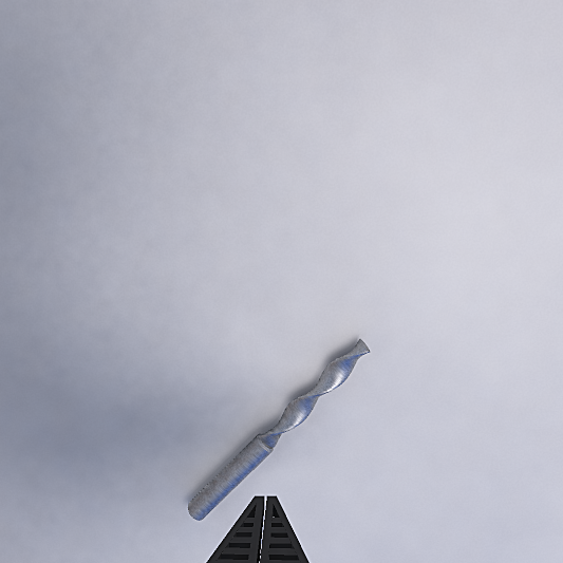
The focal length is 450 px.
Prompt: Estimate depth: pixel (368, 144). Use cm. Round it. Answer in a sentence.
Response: I'd estimate 18 cm.

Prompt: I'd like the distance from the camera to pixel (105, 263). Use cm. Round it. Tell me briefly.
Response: Roughly 19 cm from the viewpoint.

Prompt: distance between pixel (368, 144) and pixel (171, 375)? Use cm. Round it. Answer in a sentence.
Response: It comes to 13 cm.

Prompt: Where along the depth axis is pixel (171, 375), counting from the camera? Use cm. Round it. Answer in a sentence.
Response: The camera is 20 cm from pixel (171, 375).

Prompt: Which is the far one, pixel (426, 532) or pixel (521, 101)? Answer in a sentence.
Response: Pixel (426, 532) is farther.

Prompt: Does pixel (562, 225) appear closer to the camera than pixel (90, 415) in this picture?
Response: Yes

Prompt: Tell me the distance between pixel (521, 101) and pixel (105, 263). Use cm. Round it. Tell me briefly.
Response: roughly 18 cm

